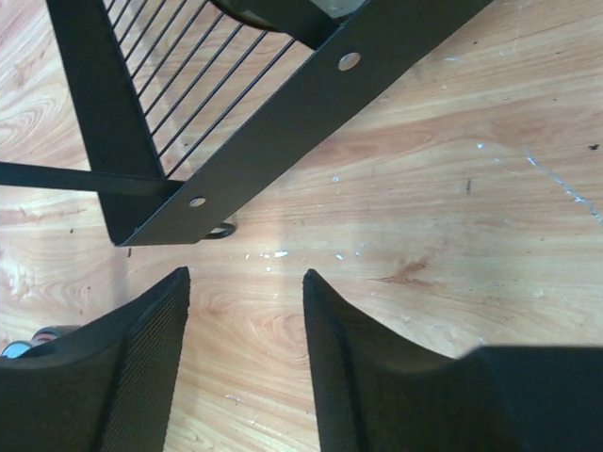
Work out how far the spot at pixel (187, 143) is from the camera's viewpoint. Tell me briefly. That's 285 millimeters.
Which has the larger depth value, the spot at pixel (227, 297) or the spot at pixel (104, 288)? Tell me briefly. the spot at pixel (104, 288)
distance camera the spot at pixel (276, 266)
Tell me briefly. The camera is 237 millimeters from the spot at pixel (276, 266).
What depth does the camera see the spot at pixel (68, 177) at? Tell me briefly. The depth is 147 millimeters.
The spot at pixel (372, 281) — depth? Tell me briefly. 202 millimeters from the camera.
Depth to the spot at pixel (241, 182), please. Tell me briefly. 192 millimeters from the camera.
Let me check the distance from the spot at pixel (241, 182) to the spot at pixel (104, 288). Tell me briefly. That's roughly 235 millimeters.
